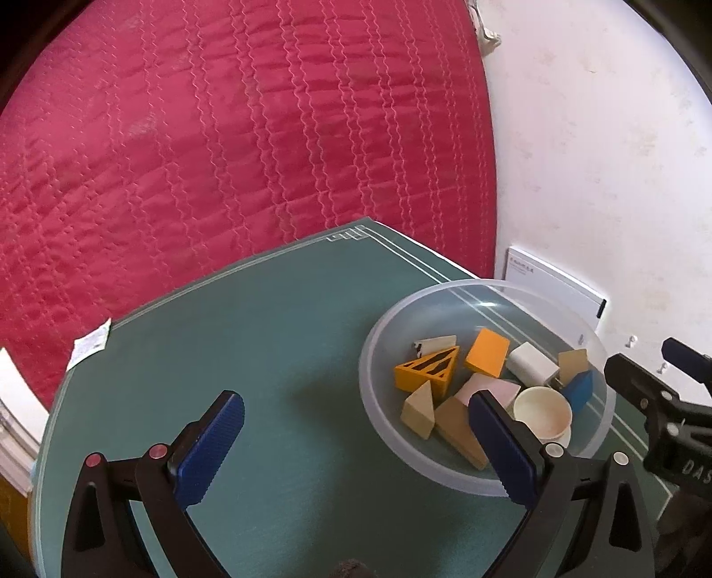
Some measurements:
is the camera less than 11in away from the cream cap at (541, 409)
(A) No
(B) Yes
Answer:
B
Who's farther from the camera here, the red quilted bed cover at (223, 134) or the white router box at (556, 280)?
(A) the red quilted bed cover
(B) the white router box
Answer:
B
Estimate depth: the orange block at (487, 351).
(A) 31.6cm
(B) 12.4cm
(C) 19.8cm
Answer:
C
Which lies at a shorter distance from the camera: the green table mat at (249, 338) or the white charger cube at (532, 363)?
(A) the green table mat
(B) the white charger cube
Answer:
B
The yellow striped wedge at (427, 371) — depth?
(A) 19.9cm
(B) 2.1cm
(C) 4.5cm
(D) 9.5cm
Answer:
A
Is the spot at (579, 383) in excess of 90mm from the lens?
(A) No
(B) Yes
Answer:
B
